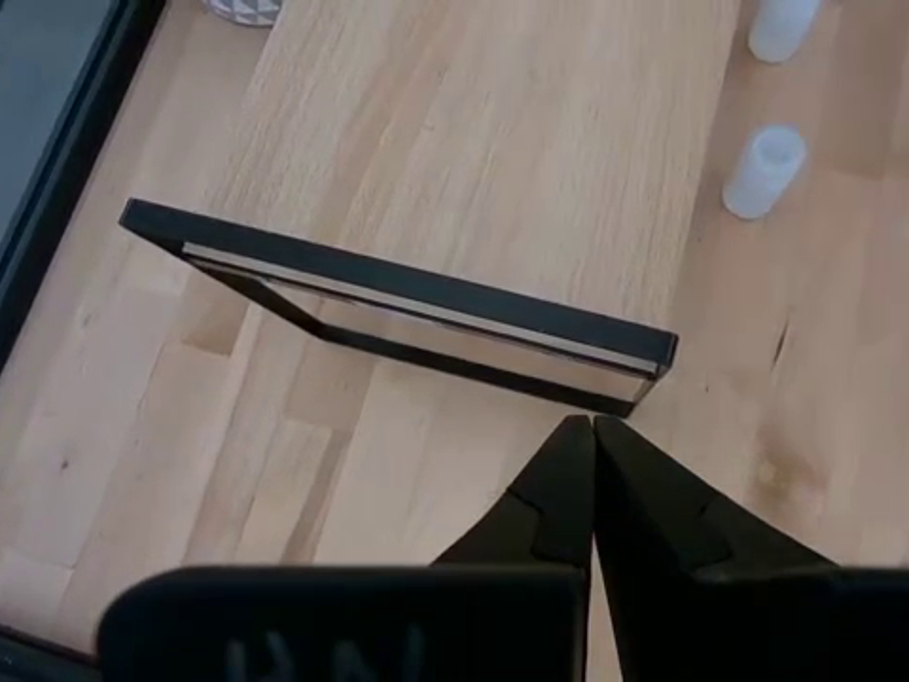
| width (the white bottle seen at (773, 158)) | 1.2 inches. |
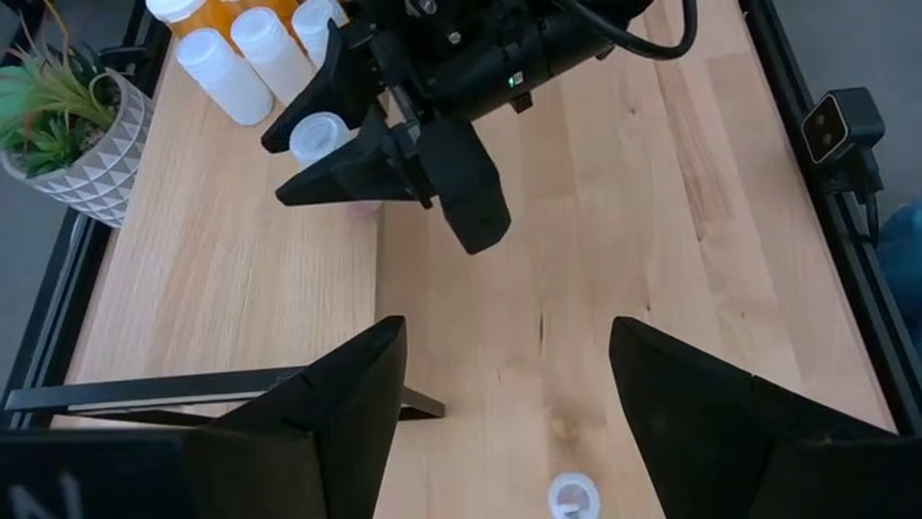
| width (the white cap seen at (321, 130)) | 1.2 inches. |
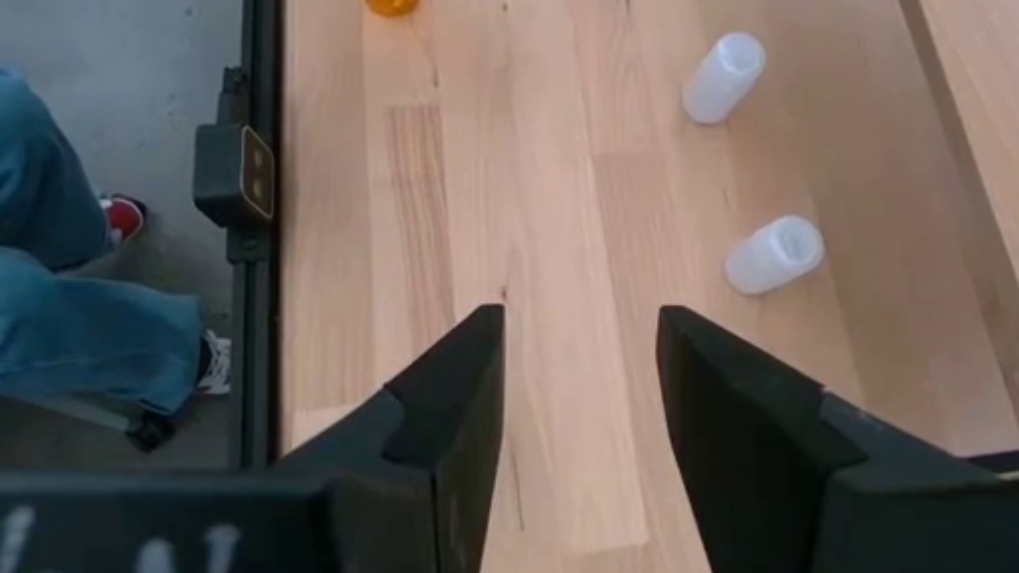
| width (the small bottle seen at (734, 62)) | 1.3 inches. |
